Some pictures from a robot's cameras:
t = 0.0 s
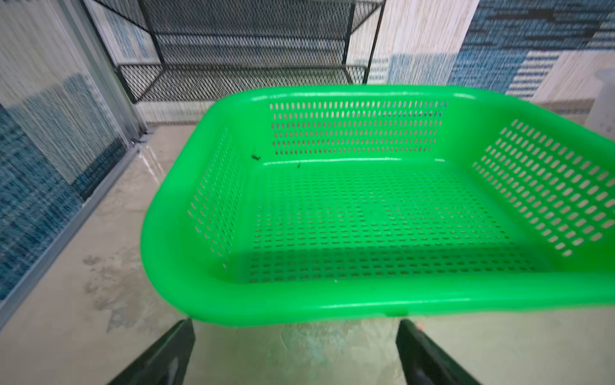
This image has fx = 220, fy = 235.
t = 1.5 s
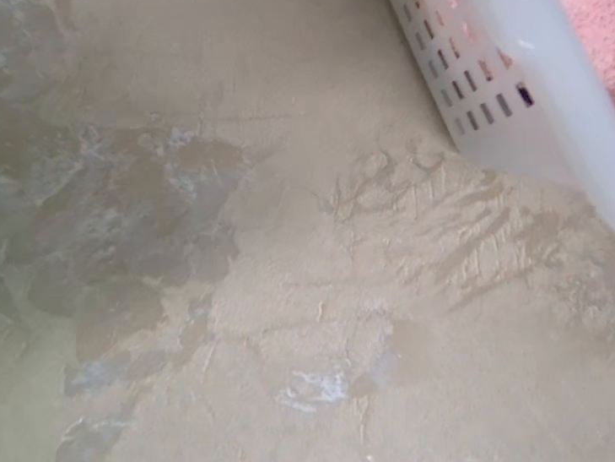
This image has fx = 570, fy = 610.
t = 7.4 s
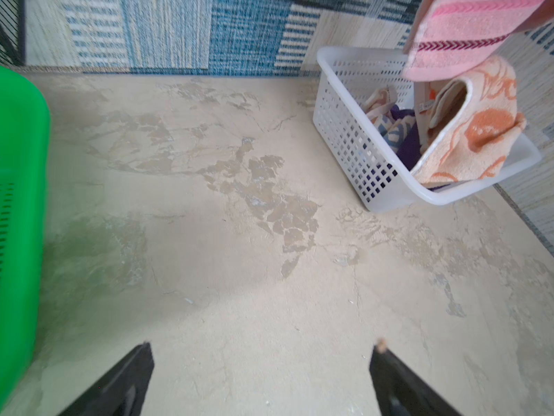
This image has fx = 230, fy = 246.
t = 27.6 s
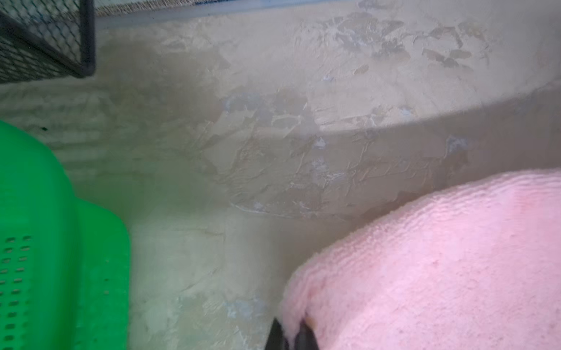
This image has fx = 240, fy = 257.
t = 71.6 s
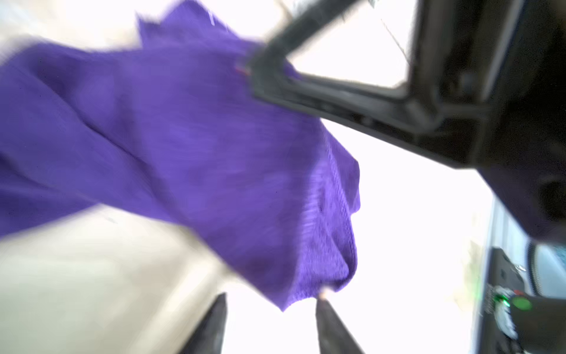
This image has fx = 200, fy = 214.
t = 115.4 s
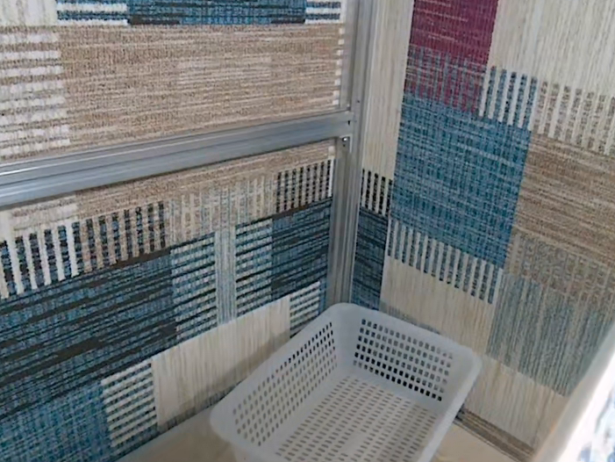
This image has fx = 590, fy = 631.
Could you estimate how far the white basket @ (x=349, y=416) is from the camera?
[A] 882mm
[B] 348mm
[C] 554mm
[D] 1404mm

[A] 882mm

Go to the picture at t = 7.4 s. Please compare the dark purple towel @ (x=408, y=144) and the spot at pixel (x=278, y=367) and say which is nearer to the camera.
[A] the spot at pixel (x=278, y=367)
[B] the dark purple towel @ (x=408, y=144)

[A] the spot at pixel (x=278, y=367)

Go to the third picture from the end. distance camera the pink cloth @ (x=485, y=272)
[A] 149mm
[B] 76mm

[A] 149mm

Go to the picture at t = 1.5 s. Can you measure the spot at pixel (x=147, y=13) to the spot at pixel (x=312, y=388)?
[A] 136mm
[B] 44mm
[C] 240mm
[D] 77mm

[A] 136mm

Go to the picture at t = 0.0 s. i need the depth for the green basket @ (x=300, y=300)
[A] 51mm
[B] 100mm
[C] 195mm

[B] 100mm

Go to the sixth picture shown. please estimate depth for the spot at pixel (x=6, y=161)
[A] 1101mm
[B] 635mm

[B] 635mm

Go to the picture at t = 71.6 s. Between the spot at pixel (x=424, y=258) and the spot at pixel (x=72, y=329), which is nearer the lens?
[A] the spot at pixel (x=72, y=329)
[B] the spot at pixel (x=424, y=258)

[A] the spot at pixel (x=72, y=329)

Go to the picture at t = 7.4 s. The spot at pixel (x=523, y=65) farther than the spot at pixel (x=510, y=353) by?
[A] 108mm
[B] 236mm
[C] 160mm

[C] 160mm

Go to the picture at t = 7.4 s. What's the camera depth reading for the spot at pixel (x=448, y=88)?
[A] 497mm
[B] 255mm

[B] 255mm

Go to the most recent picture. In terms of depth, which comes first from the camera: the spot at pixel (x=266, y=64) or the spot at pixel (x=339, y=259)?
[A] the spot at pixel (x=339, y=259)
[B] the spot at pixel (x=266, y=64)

[B] the spot at pixel (x=266, y=64)

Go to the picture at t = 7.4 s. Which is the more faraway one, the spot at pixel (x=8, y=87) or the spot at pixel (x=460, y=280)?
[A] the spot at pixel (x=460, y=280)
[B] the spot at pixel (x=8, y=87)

[A] the spot at pixel (x=460, y=280)

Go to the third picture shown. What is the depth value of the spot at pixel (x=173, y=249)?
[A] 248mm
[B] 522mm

[A] 248mm

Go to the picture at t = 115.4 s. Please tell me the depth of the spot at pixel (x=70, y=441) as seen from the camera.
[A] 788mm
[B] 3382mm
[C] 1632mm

[A] 788mm

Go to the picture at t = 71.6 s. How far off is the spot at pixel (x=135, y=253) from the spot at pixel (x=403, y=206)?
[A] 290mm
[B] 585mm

[A] 290mm

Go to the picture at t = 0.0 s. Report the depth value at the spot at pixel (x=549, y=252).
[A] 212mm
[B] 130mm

[A] 212mm

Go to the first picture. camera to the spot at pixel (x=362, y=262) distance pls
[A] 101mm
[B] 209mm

[B] 209mm

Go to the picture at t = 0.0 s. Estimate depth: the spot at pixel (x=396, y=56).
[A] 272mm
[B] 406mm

[B] 406mm

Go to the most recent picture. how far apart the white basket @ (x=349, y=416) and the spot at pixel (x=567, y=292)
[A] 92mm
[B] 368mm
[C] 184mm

[B] 368mm

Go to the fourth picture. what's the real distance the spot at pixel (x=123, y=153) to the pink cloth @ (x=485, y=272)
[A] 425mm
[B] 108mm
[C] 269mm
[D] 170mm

[C] 269mm

